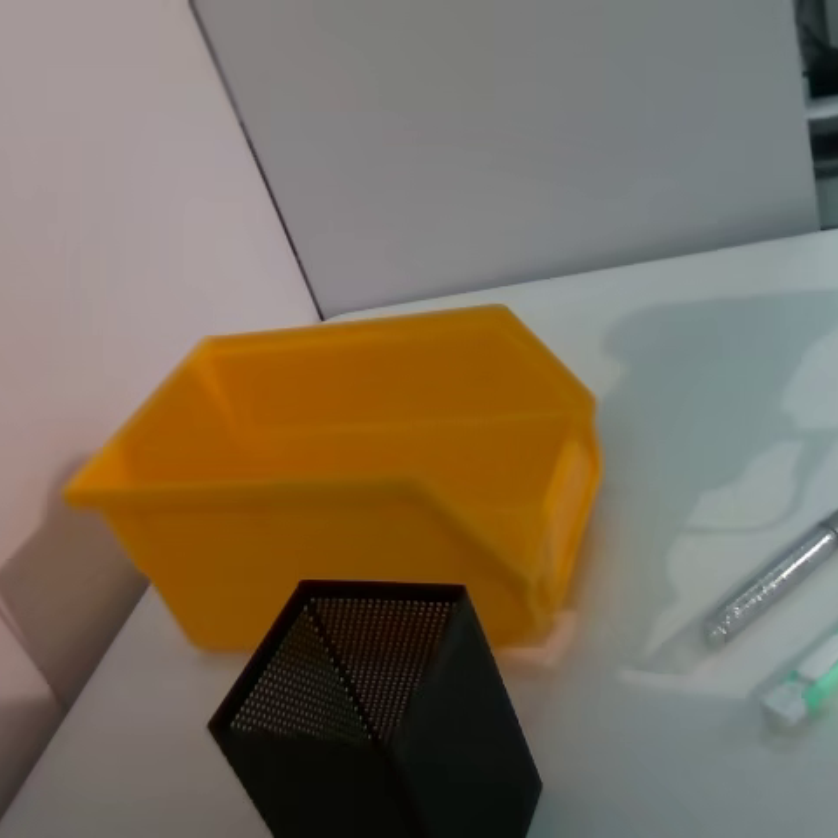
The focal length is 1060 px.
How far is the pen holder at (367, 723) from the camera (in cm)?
38.3
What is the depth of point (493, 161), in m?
0.783
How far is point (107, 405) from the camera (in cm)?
63.5
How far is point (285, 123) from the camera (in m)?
0.794
